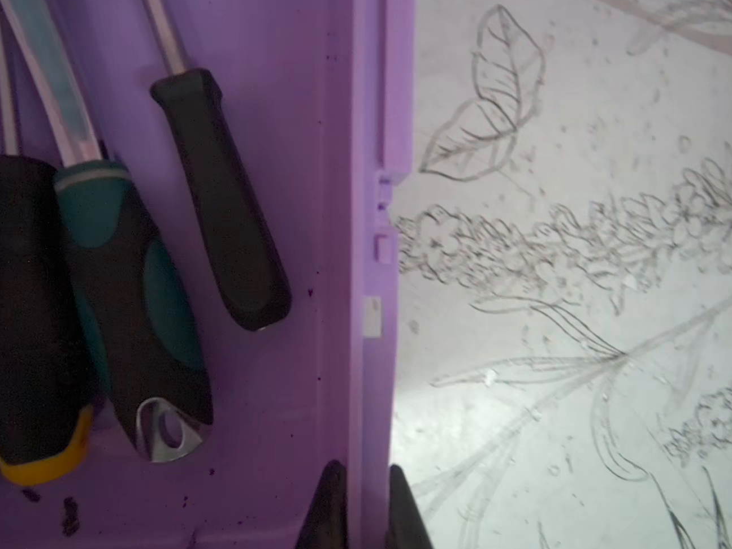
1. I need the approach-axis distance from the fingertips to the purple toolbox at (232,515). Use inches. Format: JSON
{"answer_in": 0.9}
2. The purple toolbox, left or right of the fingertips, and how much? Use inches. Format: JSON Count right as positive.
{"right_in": -1.9}
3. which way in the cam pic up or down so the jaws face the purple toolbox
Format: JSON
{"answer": "down"}
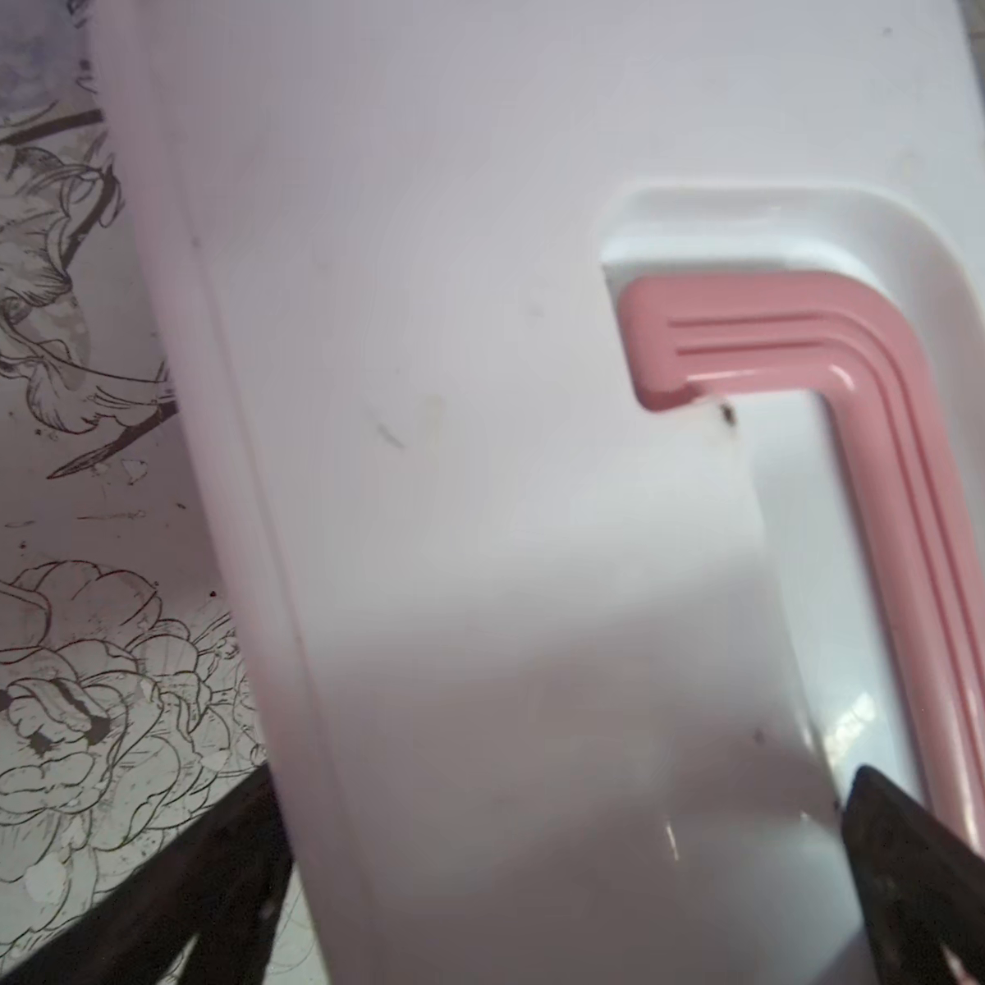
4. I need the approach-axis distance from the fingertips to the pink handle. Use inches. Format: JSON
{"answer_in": 1.1}
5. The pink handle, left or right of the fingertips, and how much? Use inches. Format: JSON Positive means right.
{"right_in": 0.9}
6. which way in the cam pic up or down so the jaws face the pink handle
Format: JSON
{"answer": "up"}
